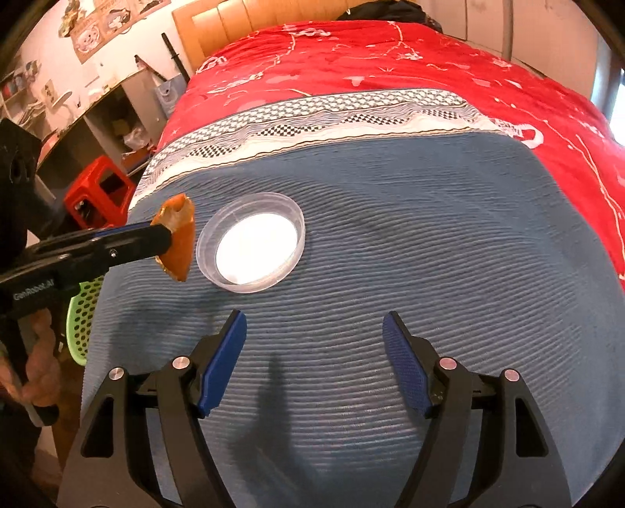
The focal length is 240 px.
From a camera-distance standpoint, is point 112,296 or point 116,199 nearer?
point 112,296

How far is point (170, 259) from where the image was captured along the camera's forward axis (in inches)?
5.29

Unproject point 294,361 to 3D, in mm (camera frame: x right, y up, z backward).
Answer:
(-13, -68, -138)

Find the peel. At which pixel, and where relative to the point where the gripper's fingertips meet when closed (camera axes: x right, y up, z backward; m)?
(178, 238), offset (-0.086, 0.045, -0.004)

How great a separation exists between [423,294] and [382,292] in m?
0.027

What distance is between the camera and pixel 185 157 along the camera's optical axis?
32.7cm

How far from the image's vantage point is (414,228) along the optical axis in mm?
174

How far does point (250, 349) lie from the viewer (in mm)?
147

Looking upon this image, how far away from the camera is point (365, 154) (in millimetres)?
246

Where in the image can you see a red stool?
(98, 195)

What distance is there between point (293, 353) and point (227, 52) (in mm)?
1481

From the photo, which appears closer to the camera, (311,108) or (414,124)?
(414,124)

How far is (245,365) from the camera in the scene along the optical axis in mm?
141

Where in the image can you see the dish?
(207,250)

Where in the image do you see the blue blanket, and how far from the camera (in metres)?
(391, 235), 0.176 metres

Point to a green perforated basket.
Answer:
(84, 313)

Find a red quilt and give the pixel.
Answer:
[391, 59]

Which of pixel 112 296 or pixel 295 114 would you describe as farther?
pixel 295 114

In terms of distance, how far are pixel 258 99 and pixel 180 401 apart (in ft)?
1.661

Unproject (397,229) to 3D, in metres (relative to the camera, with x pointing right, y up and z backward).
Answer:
(0.064, 0.017, -0.177)

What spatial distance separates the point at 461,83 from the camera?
376mm

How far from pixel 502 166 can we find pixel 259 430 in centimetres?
34.0

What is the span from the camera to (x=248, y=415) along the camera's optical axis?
4.61 inches
